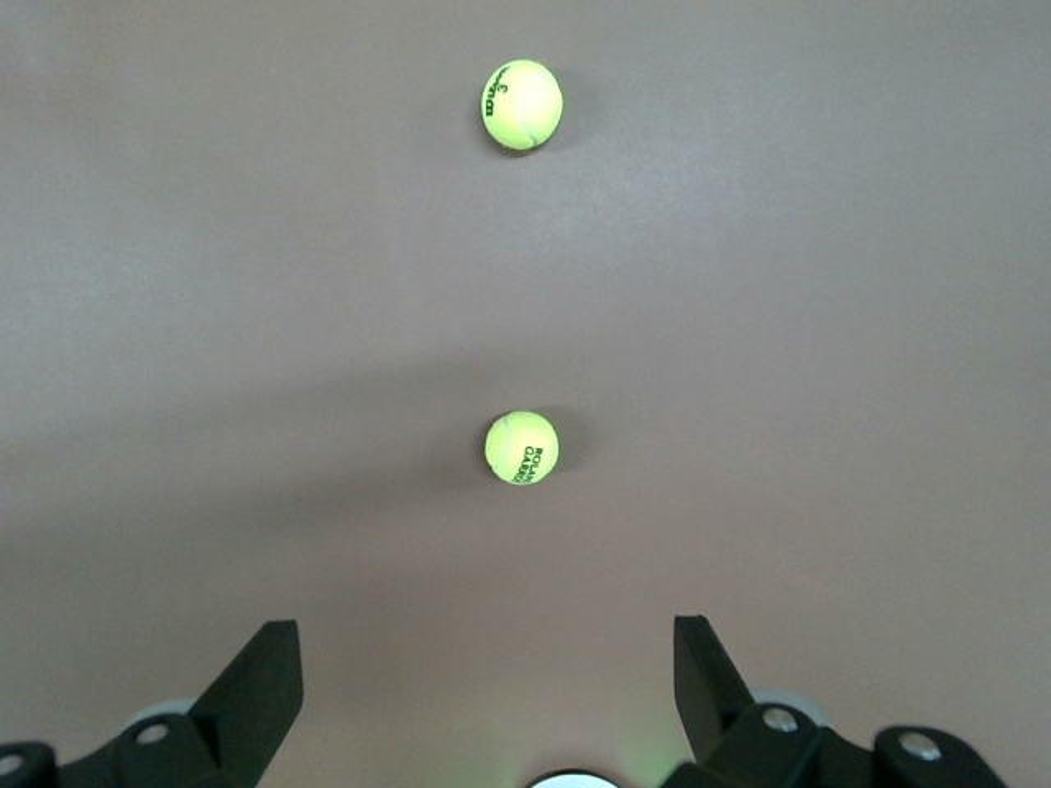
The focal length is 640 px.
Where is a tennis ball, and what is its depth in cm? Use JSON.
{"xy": [519, 97], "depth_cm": 50.9}
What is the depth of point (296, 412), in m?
0.62
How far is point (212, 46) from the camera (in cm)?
55.4
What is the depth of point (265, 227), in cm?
58.7
